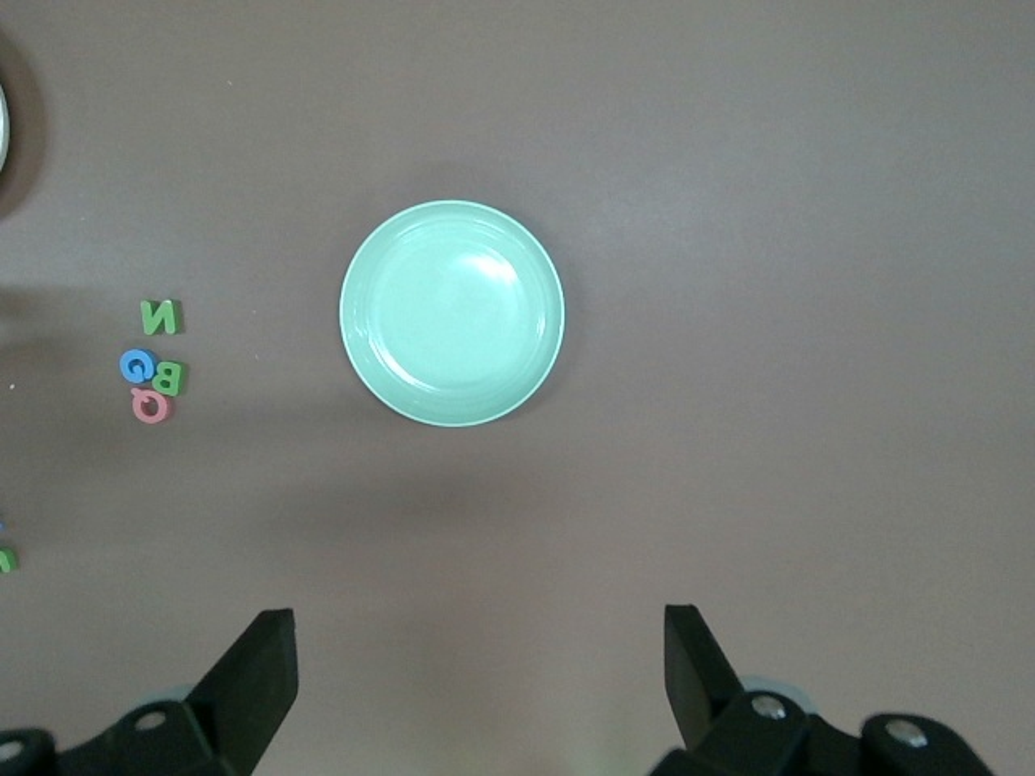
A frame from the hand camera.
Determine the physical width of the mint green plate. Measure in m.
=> 0.197 m.
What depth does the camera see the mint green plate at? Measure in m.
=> 0.569 m.
